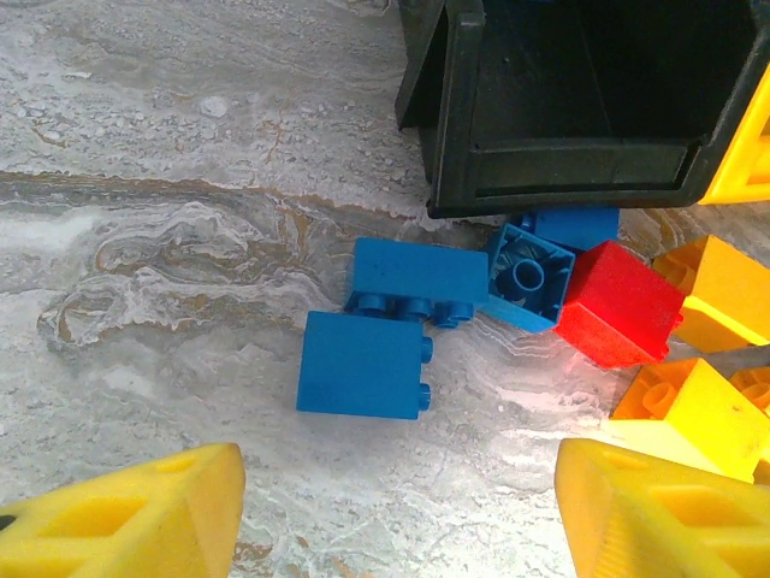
With the camera looking straight north, which compass direction, east or west, leads from the yellow brick at pixel (726, 285) toward the lower-centre blue brick at pixel (362, 361)? west
If you ran np.flipud on the photo, which side would the yellow brick at pixel (726, 285) appear on, right or left? right
